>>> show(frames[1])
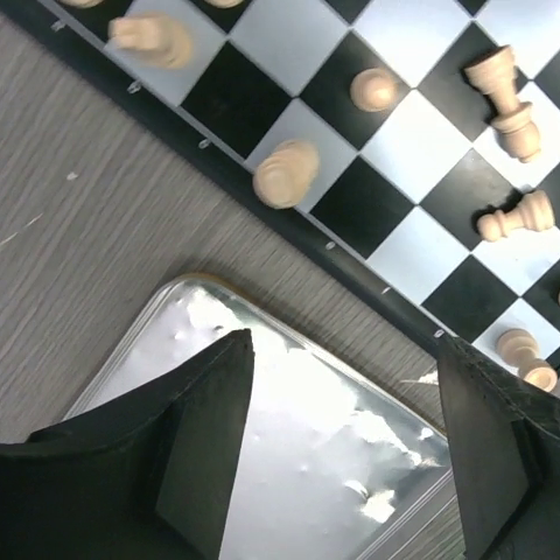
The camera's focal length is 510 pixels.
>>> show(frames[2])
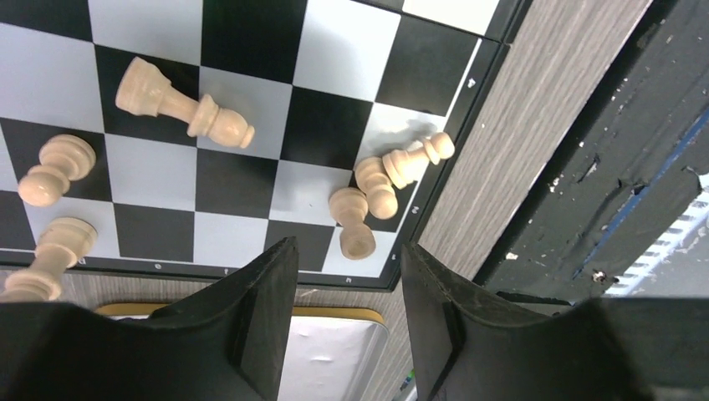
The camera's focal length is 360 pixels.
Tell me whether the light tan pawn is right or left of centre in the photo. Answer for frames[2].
left

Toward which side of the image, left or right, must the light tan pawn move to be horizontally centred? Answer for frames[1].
left

